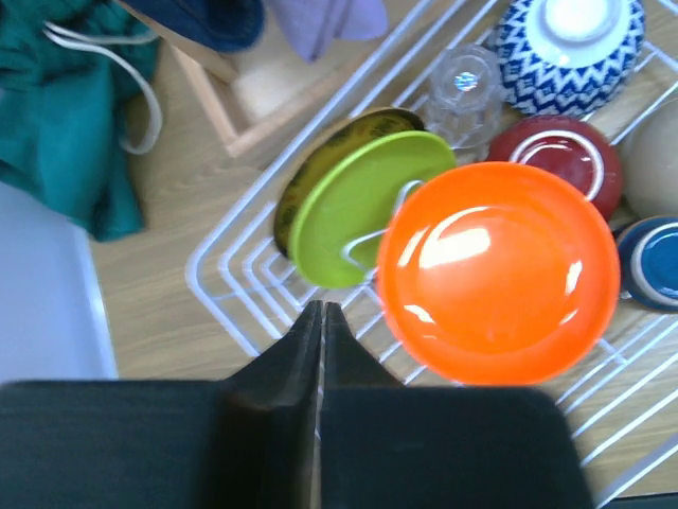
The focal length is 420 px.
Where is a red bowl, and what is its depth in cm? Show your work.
Pixel: (563, 157)
Endpoints: (510, 128), (621, 184)
Span in the image = √((621 − 510)² + (184 − 128)²) = 124 px
Real span ≈ 8.4 cm
Distance = focal length × real span ÷ span in the image = 420 × 8.4 ÷ 124 = 28.5 cm
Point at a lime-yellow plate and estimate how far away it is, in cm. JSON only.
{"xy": [354, 207], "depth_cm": 31.8}
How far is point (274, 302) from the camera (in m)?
0.42
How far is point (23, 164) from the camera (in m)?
0.43
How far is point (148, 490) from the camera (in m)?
0.03
